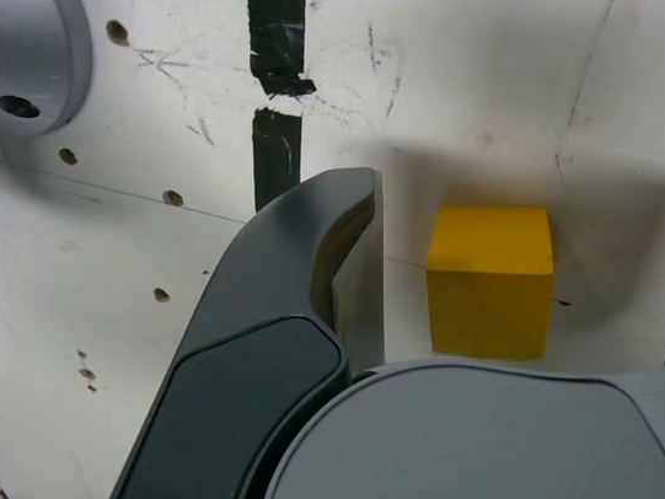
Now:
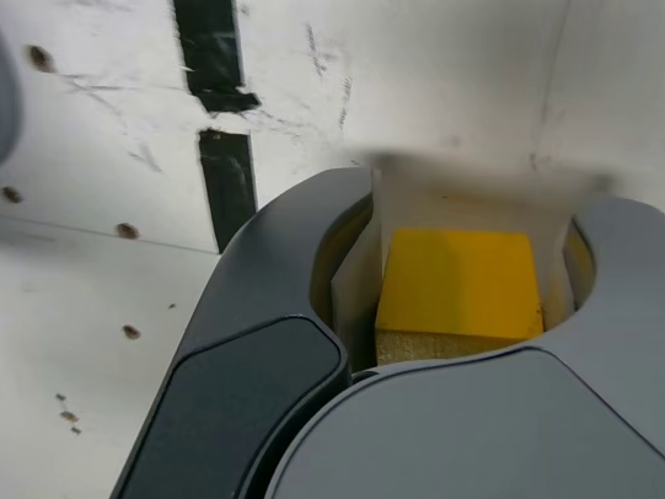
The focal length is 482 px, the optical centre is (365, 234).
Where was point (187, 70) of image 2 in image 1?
[252, 54]
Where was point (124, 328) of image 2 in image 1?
[155, 291]
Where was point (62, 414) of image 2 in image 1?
[80, 371]
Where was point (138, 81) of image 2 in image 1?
[205, 60]
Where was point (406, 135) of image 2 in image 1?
[445, 129]
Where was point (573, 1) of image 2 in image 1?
[608, 22]
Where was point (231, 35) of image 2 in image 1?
[298, 25]
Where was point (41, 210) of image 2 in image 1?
[93, 173]
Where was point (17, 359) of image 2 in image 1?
[47, 314]
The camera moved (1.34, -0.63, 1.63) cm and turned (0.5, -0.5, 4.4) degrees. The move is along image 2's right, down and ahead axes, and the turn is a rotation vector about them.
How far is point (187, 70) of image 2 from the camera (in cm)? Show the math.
Match in image 1: (252, 54)
Lens distortion: small
Corrected for the turn = (252, 54) rotated by (-0.5, 0.5, -4.4) degrees = (244, 68)
Disparity in x = 244 - 187 = 57 px
Pixels from centre = 244 - 365 = -121 px
Depth = (focal length · move right - pixels from centre · move ahead) / disparity = (482 · 1.34 - (-121) · 1.63) / 57 = (645.88 - (-197.23)) / 57 = 843.11 / 57 = 14.8 cm
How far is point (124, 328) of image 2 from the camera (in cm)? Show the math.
Match in image 1: (155, 291)
Lens distortion: small
Corrected for the turn = (155, 291) rotated by (-0.5, 0.5, -4.4) degrees = (165, 311)
Disparity in x = 165 - 124 = 41 px
Pixels from centre = 165 - 365 = -200 px
Depth = (focal length · move right - pixels from centre · move ahead) / disparity = (482 · 1.34 - (-200) · 1.63) / 41 = (645.88 - (-326)) / 41 = 971.88 / 41 = 23.7 cm
